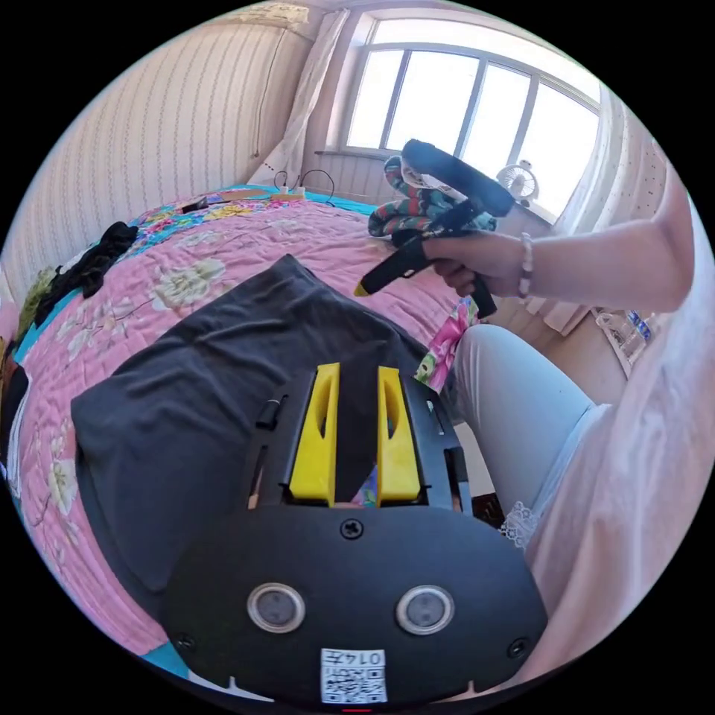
Which of these is closer to the viewer: the point at (x=497, y=433) or the point at (x=322, y=454)?
Answer:
point at (x=322, y=454)
How far does the point at (x=386, y=491) lie from the point of view of this shot? I need it in inches. Just the number.
Answer:
2.4
The point at (x=232, y=241) — depth? I need it in inches. Just the number.
Answer:
18.8
Could you estimate how far the point at (x=216, y=435) is from the camera? I need it in inches. Just the number.
Answer:
7.0
What depth would a depth sensor at the camera report for the point at (x=502, y=488)? I need it in inches. Just the number.
Answer:
9.8
Work out how far the point at (x=278, y=480) is from the camera's viewpoint. I need it in inches. Just the number.
Answer:
2.4
The point at (x=278, y=480) to the point at (x=232, y=241), how far? I need it in inches. Just the number.
Answer:
26.4
